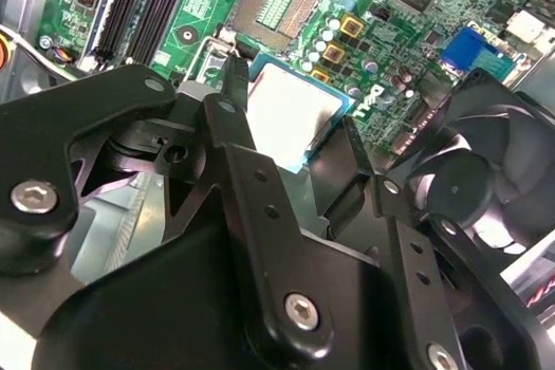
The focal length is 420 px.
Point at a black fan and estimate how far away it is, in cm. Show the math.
Pixel: (494, 173)
Edges: (469, 229), (531, 113)
Size in pixels = sqrt((531 - 469)^2 + (229 - 113)^2) = 132 px
Actual size: about 5.5 cm
Depth = focal length * actual size / size in pixels = 420 * 5.5 / 132 = 17.5 cm
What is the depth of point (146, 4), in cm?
23.4
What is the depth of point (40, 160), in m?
0.070
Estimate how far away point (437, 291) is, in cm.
8.3
